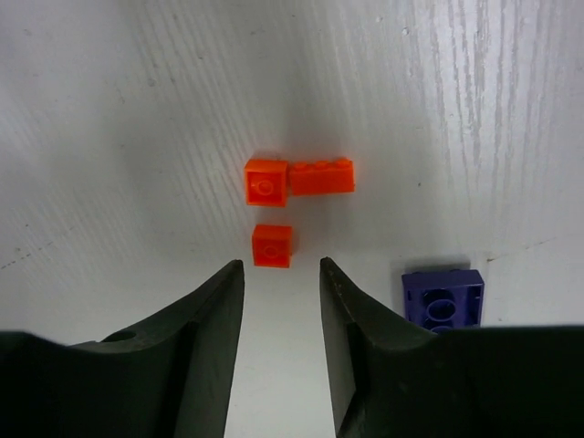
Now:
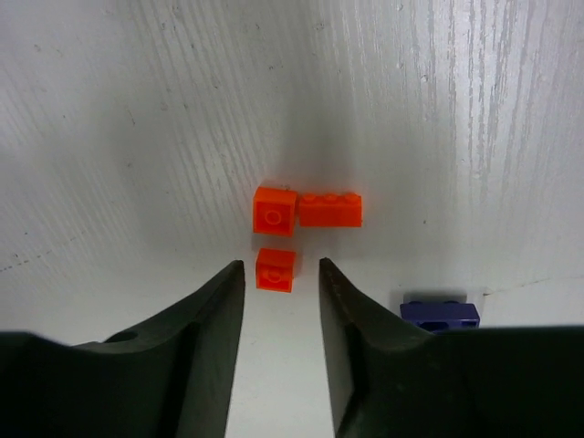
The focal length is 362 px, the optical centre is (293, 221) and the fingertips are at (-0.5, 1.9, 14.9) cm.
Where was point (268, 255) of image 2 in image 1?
[263, 230]
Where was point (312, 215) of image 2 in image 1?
[304, 183]
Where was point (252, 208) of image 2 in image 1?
[244, 179]
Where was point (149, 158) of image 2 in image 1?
[141, 138]
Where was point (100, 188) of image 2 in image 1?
[96, 173]
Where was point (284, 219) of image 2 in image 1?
[276, 188]
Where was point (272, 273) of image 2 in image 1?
[268, 248]
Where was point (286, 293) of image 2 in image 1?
[284, 269]
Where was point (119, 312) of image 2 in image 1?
[120, 304]
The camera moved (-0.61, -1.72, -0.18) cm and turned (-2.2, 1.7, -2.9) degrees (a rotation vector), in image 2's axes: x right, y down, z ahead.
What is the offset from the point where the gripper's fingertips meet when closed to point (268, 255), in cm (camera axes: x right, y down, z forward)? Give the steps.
In image 1: (263, 230)
Lens distortion: small
Without the rotation = (263, 230) rotated by (2.2, -1.7, 2.9) degrees = (252, 214)
Shift in y = 214 − 255 = -41 px
Pixels from centre = 214 − 221 = -7 px
Depth = (focal length × move down − pixels from centre × move ahead) ÷ shift = (362 × (-1.72) − (-7) × (-0.18)) ÷ (-41) = (-622.64 − 1.26) ÷ (-41) = -623.9 ÷ (-41) = 15.2 cm
Right of the camera = (x − centre x) × depth ÷ focal length = (268 − 293) × 15.2 ÷ 362 = -1.0 cm
Down from the camera = (y − centre y) × depth ÷ focal length = (255 − 221) × 15.2 ÷ 362 = 1.4 cm
Offset = (right, down, depth) − fingertips = (-1.0, 1.4, 15.2) − (-0.5, 1.9, 14.9) = (-0.5, -0.5, 0.3) cm
If I closed now, would that point be between the fingertips? maybe
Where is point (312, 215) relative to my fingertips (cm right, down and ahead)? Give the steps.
In image 1: (304, 183)
Lens distortion: small
Without the rotation = (304, 183) rotated by (2.2, -1.7, 2.9) degrees = (296, 169)
Shift in y = 169 − 215 = -46 px
Pixels from centre = 169 − 221 = -52 px
Depth = (focal length × move down − pixels from centre × move ahead) ÷ shift = (362 × (-1.72) − (-52) × (-0.18)) ÷ (-46) = (-622.64 − 9.36) ÷ (-46) = -632 ÷ (-46) = 13.7 cm
Right of the camera = (x − centre x) × depth ÷ focal length = (312 − 293) × 13.7 ÷ 362 = 0.7 cm
Down from the camera = (y − centre y) × depth ÷ focal length = (215 − 221) × 13.7 ÷ 362 = -0.2 cm
Offset = (right, down, depth) − fingertips = (0.7, -0.2, 13.7) − (-0.5, 1.9, 14.9) = (1.2, -2.1, -1.2) cm
If I closed now, would that point be between the fingertips? no
